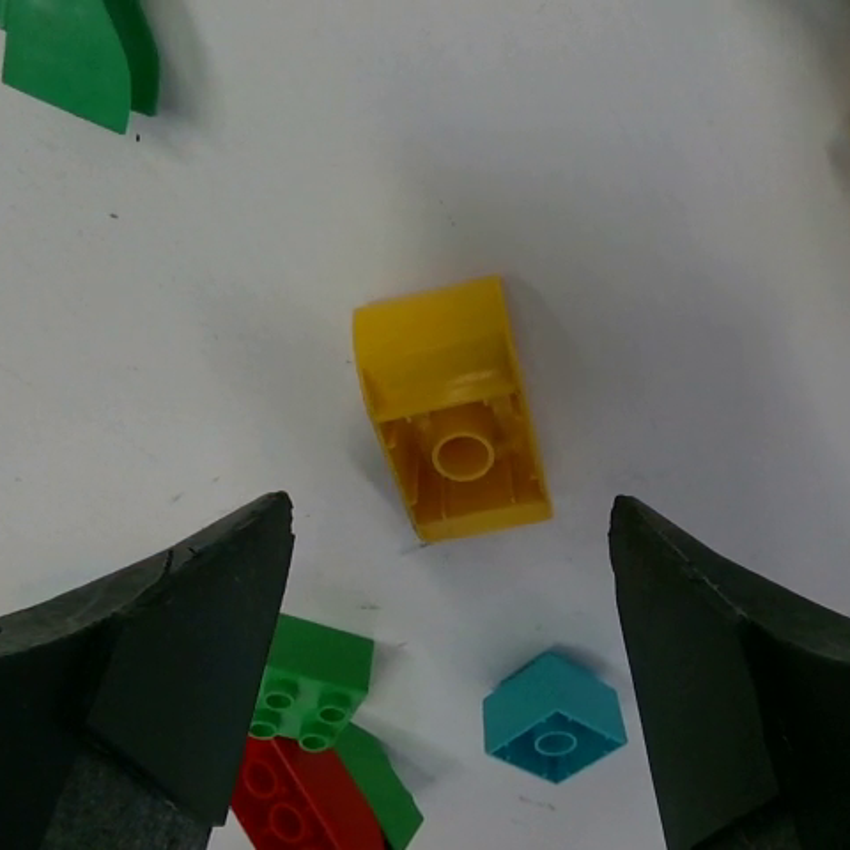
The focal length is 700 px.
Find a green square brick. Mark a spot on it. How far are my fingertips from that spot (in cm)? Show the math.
Where the fingertips would meet: pixel (447, 507), depth ≈ 14.9 cm
Green square brick: pixel (319, 664), depth ≈ 20.0 cm
Forward = object depth - fingertip depth = 20.0 - 14.9 = 5.1 cm
Right of the fingertips ≈ -3.9 cm
Down from the fingertips ≈ 5.2 cm
Straight-line distance = sqrt(forward^2 + right^2 + down^2) = sqrt(5.1^2 + (-3.9)^2 + 5.2^2) = 8.3 cm
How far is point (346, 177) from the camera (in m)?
0.134
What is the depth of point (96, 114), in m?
0.113
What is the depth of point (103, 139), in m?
0.129
